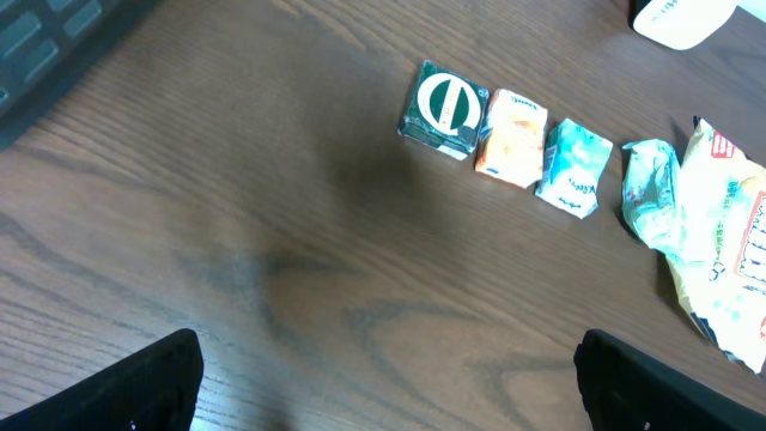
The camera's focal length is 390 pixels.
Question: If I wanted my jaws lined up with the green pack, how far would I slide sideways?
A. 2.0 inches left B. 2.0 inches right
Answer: B

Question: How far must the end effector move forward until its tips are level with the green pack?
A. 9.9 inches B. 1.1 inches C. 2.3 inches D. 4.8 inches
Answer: A

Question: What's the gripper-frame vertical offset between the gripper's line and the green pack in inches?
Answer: 0.6 inches up

